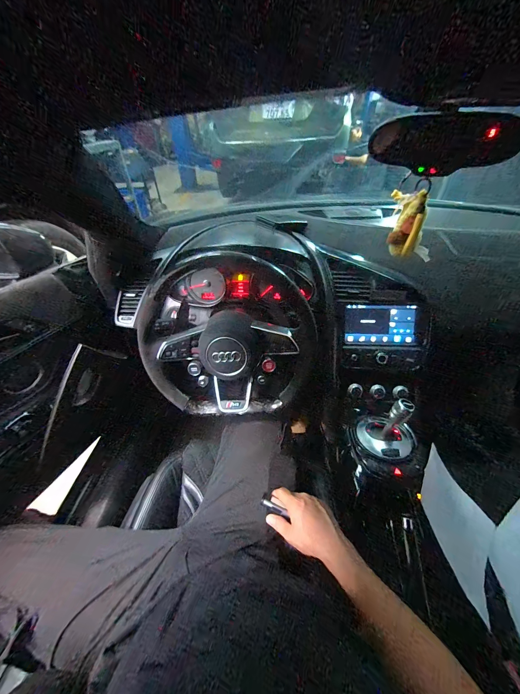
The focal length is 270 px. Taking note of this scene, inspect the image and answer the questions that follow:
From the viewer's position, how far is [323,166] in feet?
3.255

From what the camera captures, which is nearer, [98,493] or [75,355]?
[75,355]

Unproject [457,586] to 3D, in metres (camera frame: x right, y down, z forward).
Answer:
(0.310, 0.377, 0.418)

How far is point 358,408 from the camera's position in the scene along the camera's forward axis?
69.0cm

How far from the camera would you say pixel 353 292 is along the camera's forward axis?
0.706m

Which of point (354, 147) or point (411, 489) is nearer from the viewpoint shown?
point (411, 489)

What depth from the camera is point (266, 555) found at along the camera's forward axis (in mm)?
436

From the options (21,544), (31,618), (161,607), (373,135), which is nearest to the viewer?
(161,607)

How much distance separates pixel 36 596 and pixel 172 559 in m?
0.232

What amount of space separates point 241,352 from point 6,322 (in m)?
0.509

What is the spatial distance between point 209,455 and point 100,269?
1.901 feet

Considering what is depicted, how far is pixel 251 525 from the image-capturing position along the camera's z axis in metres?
0.499

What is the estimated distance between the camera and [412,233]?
0.514m

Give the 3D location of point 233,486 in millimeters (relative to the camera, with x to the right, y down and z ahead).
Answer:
(-57, 300, 572)

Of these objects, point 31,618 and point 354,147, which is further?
point 354,147

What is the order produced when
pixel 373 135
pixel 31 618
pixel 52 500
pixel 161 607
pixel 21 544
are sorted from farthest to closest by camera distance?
pixel 373 135
pixel 52 500
pixel 21 544
pixel 31 618
pixel 161 607

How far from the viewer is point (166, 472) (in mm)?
705

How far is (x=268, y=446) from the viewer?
0.595 metres

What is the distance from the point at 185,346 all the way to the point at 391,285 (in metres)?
0.540

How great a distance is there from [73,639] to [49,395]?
493mm

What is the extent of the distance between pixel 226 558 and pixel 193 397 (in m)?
0.293

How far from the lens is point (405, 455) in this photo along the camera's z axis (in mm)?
593

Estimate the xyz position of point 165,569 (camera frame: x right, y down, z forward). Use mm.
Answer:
(-169, 399, 477)
